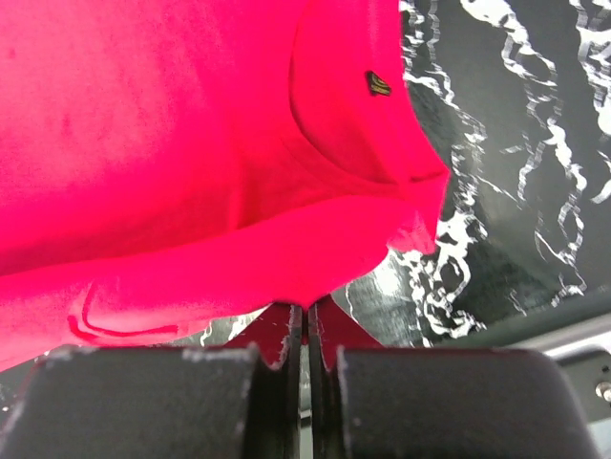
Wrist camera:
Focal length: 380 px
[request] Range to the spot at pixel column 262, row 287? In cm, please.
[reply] I'd say 13.2 centimetres.
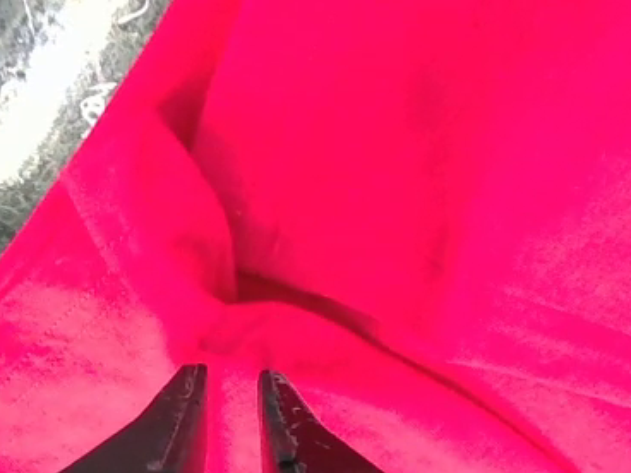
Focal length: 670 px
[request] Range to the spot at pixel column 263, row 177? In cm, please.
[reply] I'd say 14.5 centimetres.
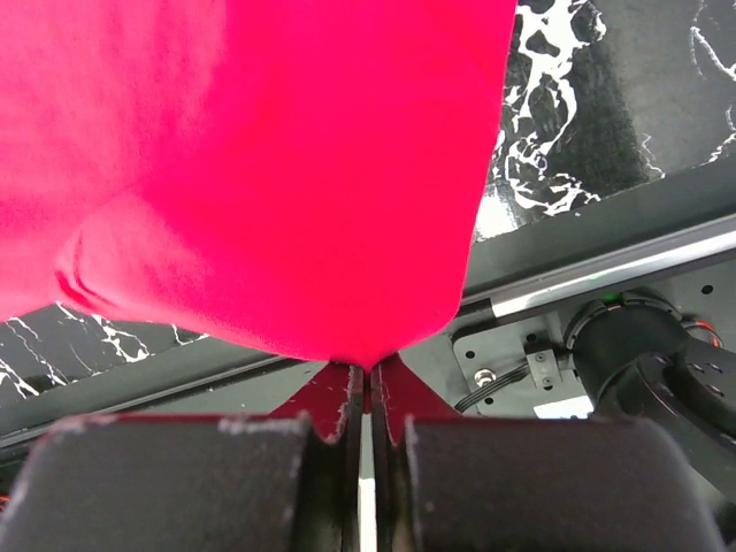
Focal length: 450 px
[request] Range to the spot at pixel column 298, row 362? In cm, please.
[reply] I'd say 33.2 centimetres.
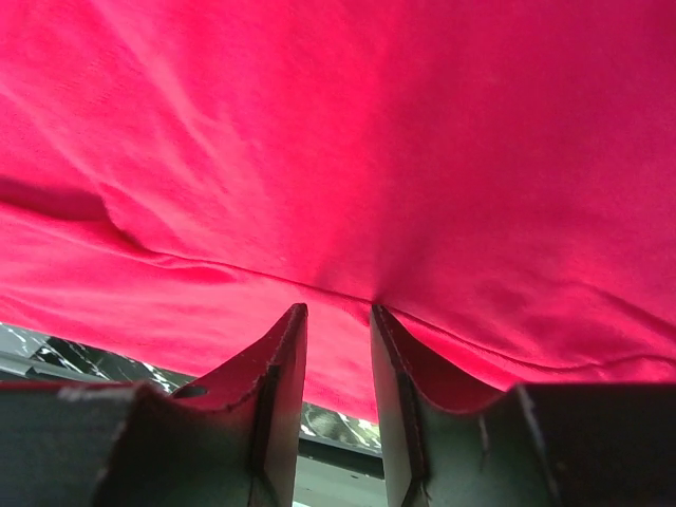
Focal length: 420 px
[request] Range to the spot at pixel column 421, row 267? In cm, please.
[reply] I'd say 12.8 centimetres.
